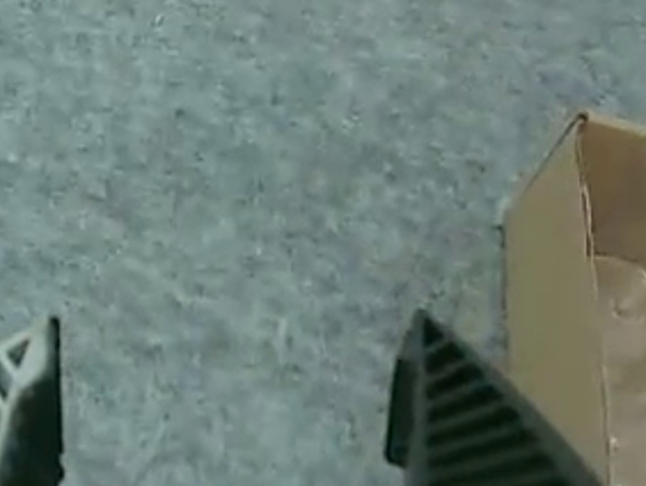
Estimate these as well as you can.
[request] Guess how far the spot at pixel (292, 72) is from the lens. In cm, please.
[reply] 35.0 centimetres from the camera.
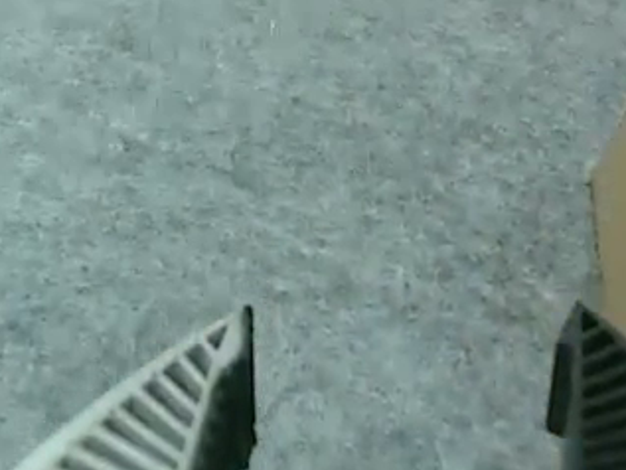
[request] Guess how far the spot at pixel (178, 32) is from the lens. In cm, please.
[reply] 32.9 centimetres from the camera.
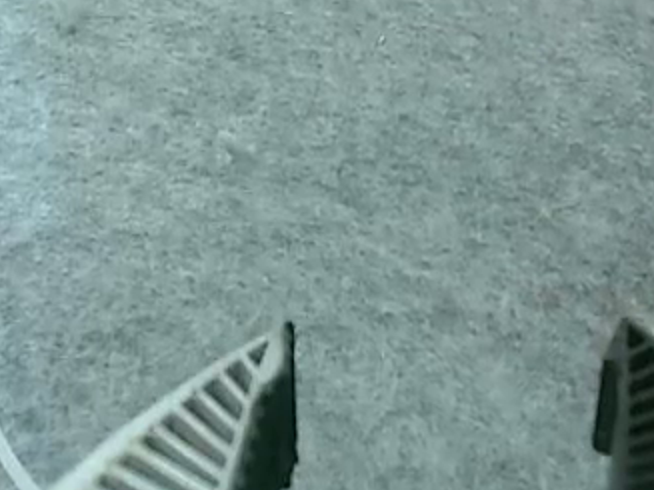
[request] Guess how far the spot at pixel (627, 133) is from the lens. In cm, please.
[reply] 32.2 centimetres from the camera.
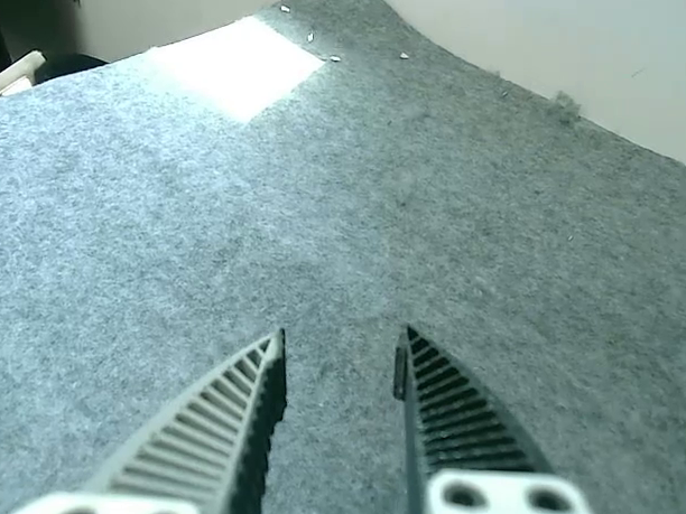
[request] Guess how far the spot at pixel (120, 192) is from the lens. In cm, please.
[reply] 30.8 centimetres from the camera.
